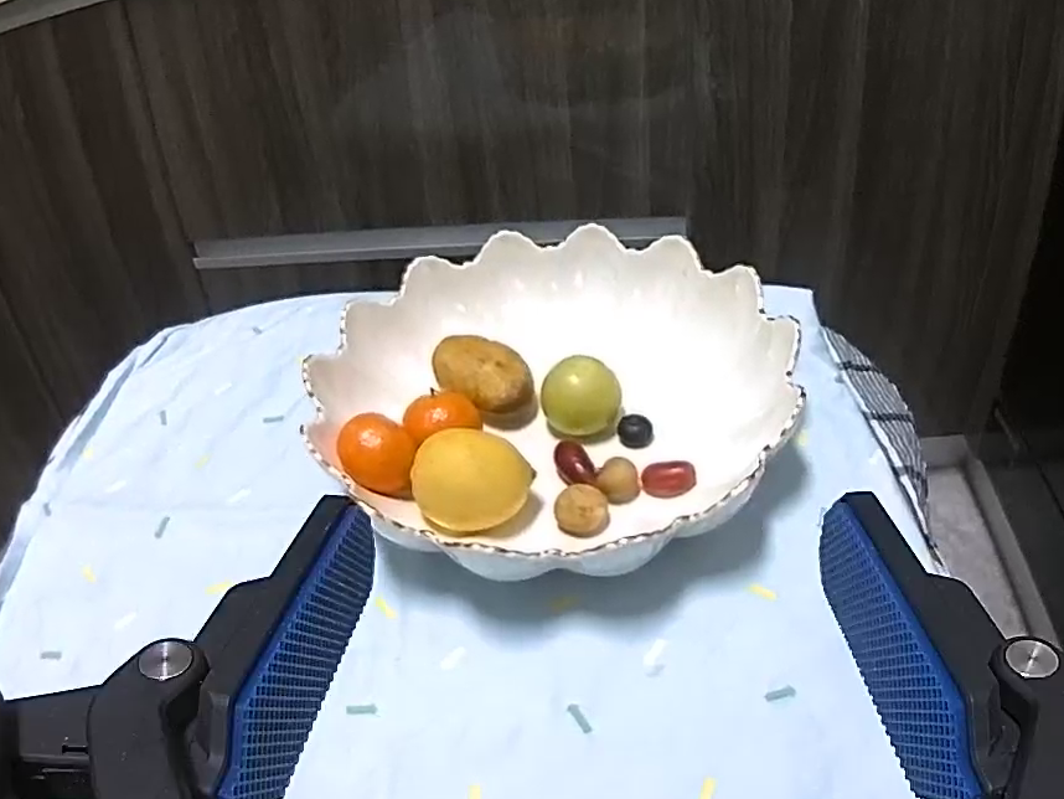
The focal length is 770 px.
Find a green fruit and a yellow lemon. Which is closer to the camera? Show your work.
Green fruit: at (580, 395), depth ≈ 43.4 cm
Yellow lemon: at (470, 478), depth ≈ 36.9 cm
Compare the depths: 36.9 < 43.4
Answer: yellow lemon
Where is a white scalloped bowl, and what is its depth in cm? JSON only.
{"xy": [691, 344], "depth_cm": 49.0}
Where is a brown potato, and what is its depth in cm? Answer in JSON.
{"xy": [476, 366], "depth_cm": 46.0}
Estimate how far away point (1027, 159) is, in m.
0.731
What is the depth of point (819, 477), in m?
0.410
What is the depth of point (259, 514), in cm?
40.9
